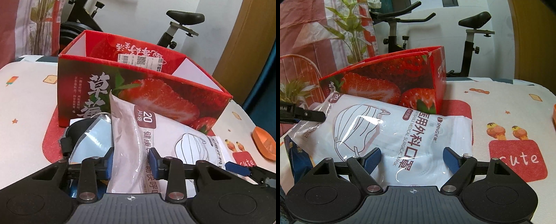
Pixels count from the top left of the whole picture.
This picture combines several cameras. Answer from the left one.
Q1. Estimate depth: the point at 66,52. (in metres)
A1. 0.193 m or so.

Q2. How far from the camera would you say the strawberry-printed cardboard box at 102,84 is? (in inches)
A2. Looks like 8.0 in.

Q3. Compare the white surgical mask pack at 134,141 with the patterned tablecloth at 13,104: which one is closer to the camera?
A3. The white surgical mask pack, by the look of it.

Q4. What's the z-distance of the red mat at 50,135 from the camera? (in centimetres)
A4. It's roughly 21.9 cm from the lens.

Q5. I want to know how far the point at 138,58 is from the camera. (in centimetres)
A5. Close to 41.0 cm.

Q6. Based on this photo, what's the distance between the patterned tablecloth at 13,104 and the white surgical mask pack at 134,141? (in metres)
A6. I'd say 0.269 m.

